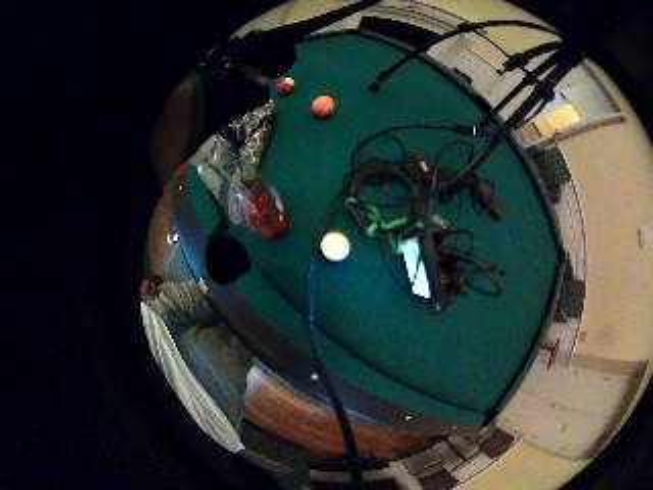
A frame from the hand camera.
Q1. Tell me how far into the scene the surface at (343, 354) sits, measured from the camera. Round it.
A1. 0.25 meters

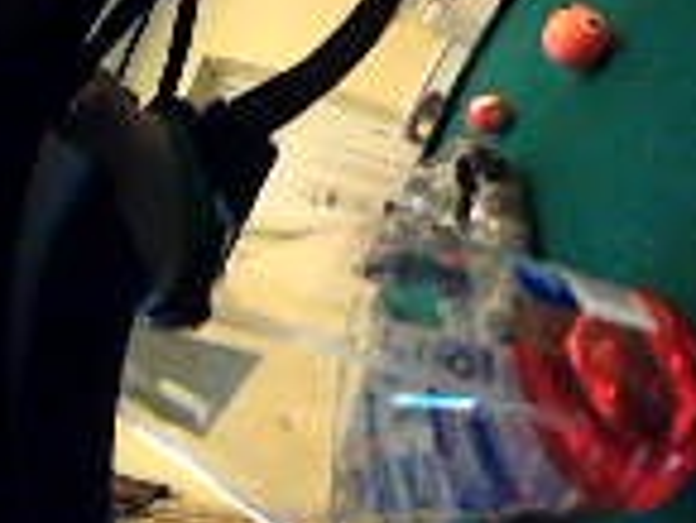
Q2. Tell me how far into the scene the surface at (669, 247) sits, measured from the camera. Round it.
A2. 0.13 meters

